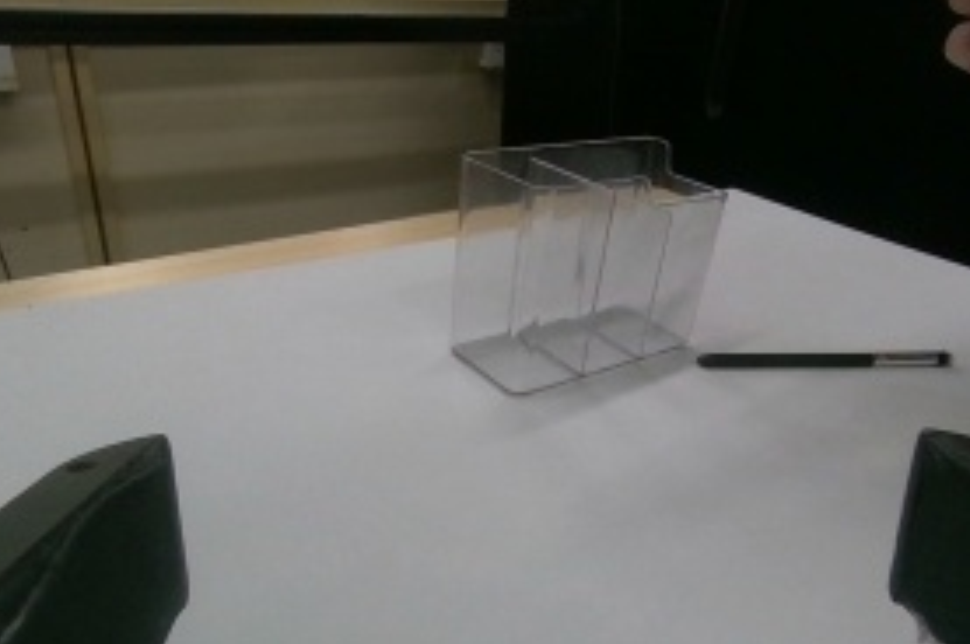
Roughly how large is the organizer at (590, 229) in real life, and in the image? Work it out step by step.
Physical size ~ 11.8 cm
Edges: (588, 141), (588, 372)
Size in the image = 372 - 141 = 231 px
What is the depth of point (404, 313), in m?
0.429
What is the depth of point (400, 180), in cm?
174.6
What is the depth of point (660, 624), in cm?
24.6
